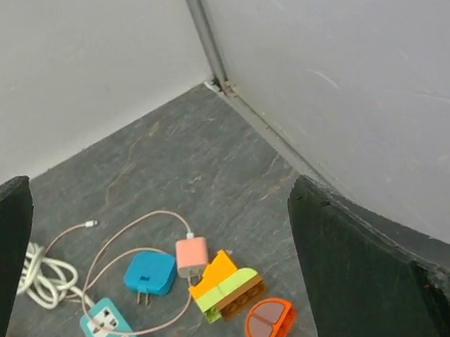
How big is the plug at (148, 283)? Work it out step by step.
Real size ≈ 6.5 cm
Opposite edges: (146, 302), (153, 252)
Size in the image = √((153 − 146)² + (302 − 252)²) = 50 px
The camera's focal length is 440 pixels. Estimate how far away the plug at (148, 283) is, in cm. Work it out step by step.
Distance = focal length × real size ÷ size in the image = 440 × 6.5 ÷ 50 = 57.2 cm
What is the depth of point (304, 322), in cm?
49.1
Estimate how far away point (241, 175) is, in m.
0.678
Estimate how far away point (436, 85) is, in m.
0.346
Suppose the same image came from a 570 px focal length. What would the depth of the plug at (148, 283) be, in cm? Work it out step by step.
Distance = focal length × real size ÷ size in the image = 570 × 6.5 ÷ 50 = 74.1 cm
